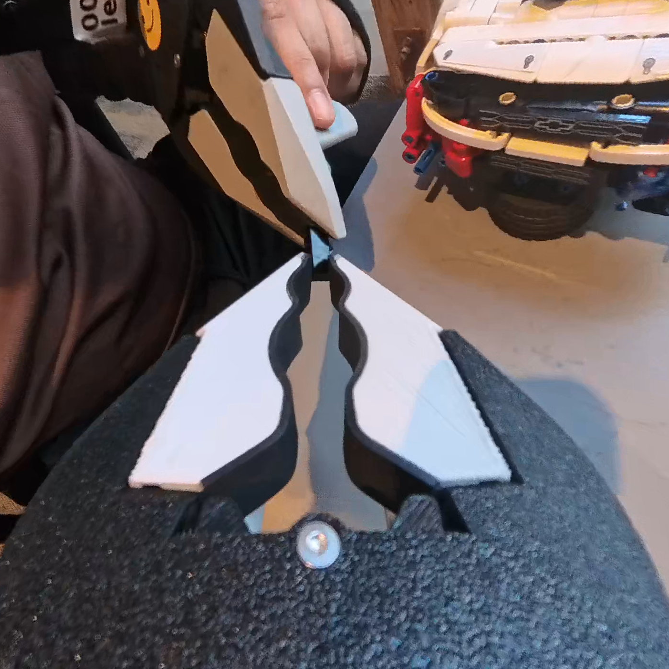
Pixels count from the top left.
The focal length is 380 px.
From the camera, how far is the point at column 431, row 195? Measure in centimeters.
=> 19.3 cm
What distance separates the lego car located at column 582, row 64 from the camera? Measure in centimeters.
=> 11.1 cm
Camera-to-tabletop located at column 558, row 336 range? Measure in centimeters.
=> 15.2 cm
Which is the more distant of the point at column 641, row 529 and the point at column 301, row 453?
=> the point at column 301, row 453
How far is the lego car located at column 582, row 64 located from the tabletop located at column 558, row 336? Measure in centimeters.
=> 9.2 cm
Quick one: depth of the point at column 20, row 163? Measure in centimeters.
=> 22.2 cm
